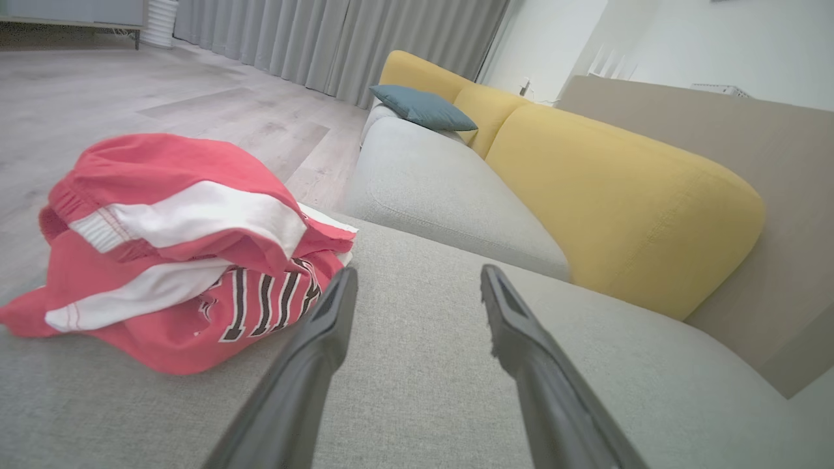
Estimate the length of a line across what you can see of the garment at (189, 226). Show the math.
True span ~ 15.7 cm
Edges: (153, 368), (211, 140)
Apparent span = sqrt((211 - 153)**2 + (368 - 140)**2) = 235 px
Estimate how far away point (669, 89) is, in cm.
108.9
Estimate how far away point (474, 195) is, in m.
0.835
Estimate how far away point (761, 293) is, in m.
0.688
